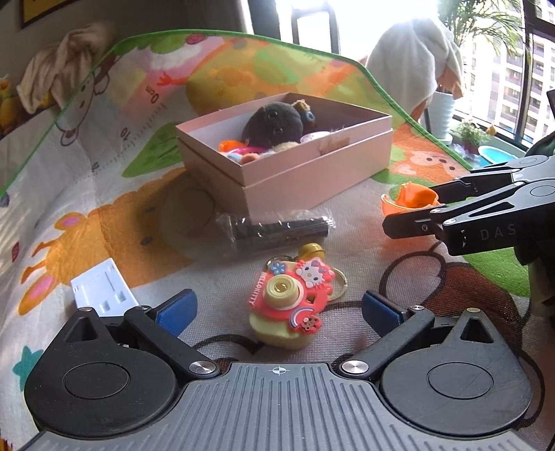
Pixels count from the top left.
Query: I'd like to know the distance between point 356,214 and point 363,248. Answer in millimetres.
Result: 45 mm
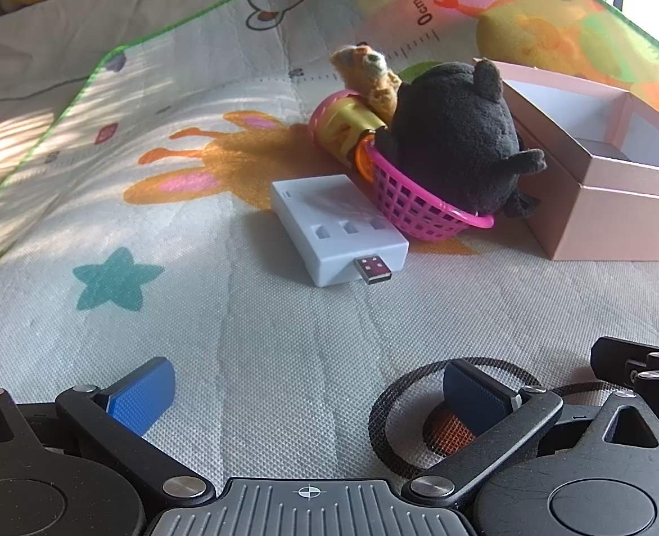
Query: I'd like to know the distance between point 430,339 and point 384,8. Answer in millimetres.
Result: 557 mm
